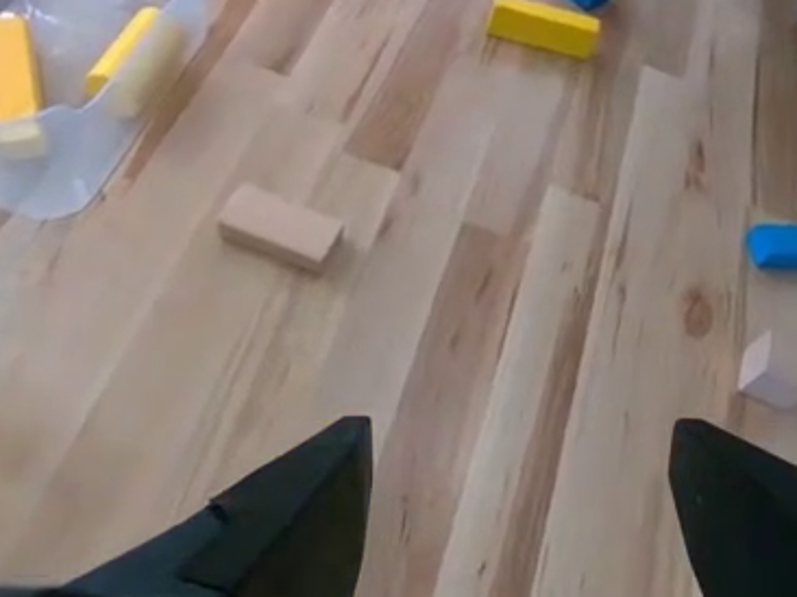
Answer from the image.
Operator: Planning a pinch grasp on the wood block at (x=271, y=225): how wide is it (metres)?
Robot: 0.031 metres
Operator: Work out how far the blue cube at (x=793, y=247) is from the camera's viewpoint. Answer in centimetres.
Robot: 44.6 centimetres
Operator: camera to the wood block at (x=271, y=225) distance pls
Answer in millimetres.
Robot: 377 millimetres
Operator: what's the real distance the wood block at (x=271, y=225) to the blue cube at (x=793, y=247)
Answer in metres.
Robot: 0.319 metres
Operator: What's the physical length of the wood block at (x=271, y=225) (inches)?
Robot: 2.5 inches
